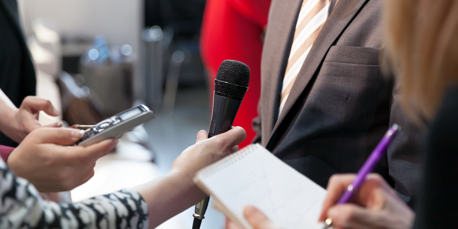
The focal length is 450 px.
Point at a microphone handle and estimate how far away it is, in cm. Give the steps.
Pixel: (217, 128)
Edges: (196, 228), (227, 98)
Span in the image = sqrt((227 - 196)^2 + (228 - 98)^2) = 134 px
Actual span ≈ 17.9 cm
Distance = focal length * actual span / span in the image = 450 * 17.9 / 134 = 60.1 cm
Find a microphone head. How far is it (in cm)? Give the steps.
Pixel: (232, 77)
Edges: (230, 95), (235, 60)
Span in the image = sqrt((235 - 230)^2 + (95 - 60)^2) = 35 px
Actual span ≈ 4.7 cm
Distance = focal length * actual span / span in the image = 450 * 4.7 / 35 = 60.4 cm
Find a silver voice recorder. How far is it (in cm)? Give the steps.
Pixel: (117, 125)
Edges: (76, 143), (150, 111)
Span in the image = sqrt((150 - 76)^2 + (143 - 111)^2) = 81 px
Actual span ≈ 10.1 cm
Distance = focal length * actual span / span in the image = 450 * 10.1 / 81 = 56.1 cm
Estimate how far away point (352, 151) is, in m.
0.676
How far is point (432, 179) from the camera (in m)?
0.394
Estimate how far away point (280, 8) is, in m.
0.816
